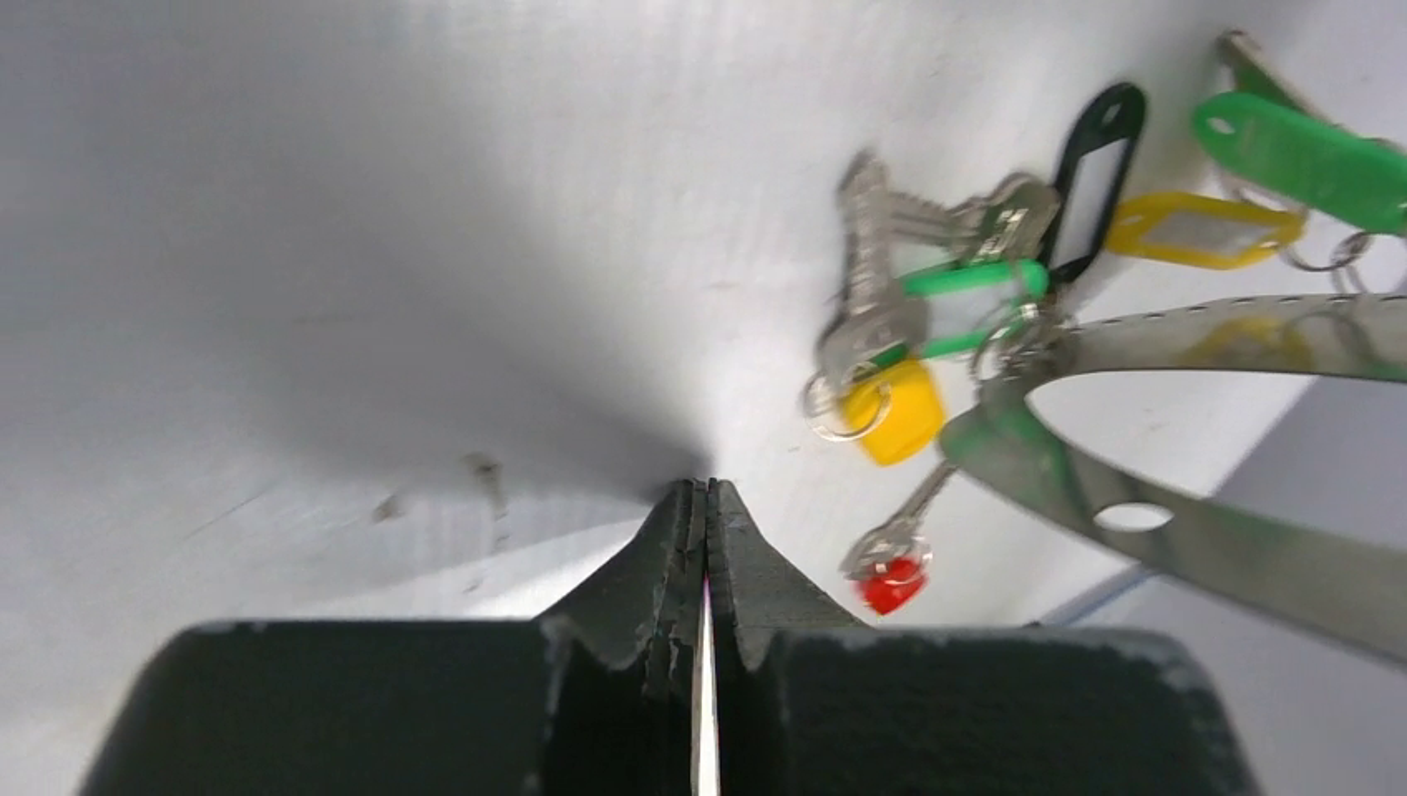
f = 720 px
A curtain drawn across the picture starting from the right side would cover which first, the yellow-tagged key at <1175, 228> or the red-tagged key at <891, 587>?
The yellow-tagged key
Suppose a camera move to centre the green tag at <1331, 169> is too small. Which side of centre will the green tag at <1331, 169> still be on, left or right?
Right
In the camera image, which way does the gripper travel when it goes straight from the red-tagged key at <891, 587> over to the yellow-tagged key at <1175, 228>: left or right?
Right
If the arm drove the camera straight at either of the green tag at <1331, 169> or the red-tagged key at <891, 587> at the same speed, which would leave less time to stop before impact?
The green tag
